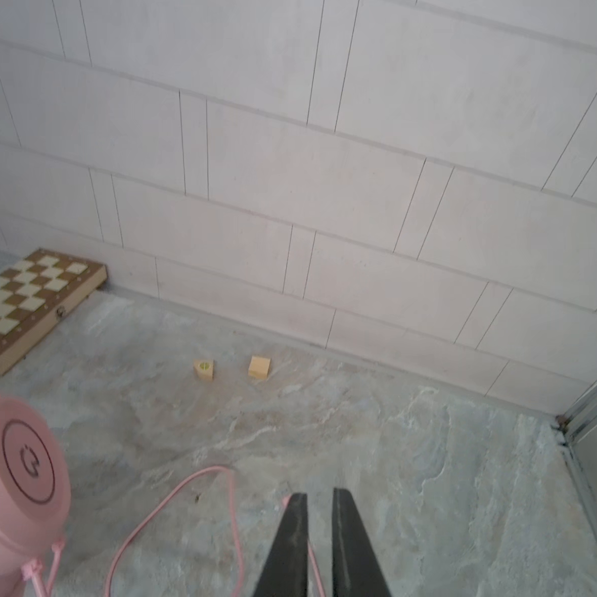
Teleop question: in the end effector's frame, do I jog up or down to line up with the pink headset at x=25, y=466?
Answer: For pointing at the pink headset at x=25, y=466, the required vertical shift in the gripper's frame is down.
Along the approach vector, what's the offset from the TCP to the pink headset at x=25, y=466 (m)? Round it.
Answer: About 0.07 metres.
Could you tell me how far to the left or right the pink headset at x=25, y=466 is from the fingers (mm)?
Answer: 158 millimetres to the left to line up with the pink headset at x=25, y=466.
